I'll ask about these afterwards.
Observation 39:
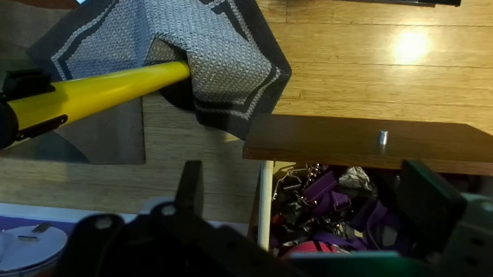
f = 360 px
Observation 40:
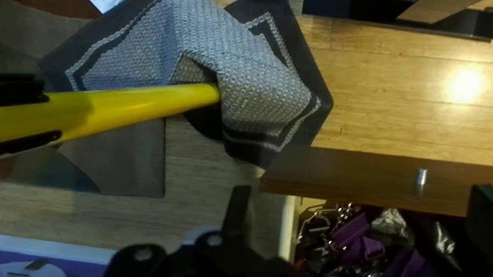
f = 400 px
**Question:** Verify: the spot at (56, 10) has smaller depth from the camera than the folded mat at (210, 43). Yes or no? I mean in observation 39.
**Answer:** no

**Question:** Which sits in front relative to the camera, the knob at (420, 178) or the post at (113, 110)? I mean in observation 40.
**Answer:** the knob

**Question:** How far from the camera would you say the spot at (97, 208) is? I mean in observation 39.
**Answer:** roughly 1.66 m

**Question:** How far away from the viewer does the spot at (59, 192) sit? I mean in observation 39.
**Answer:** roughly 1.65 m

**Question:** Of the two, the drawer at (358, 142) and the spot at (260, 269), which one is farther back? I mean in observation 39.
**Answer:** the drawer at (358, 142)

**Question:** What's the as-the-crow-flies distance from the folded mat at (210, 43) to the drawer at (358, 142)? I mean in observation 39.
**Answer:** roughly 0.78 m

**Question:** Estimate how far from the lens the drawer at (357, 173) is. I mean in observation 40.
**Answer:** roughly 0.49 m

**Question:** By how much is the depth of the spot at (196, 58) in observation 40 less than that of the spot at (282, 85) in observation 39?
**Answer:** 0.26 m

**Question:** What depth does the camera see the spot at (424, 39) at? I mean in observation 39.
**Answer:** roughly 1.31 m

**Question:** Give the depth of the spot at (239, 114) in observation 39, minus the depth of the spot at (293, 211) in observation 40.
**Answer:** 0.96 m

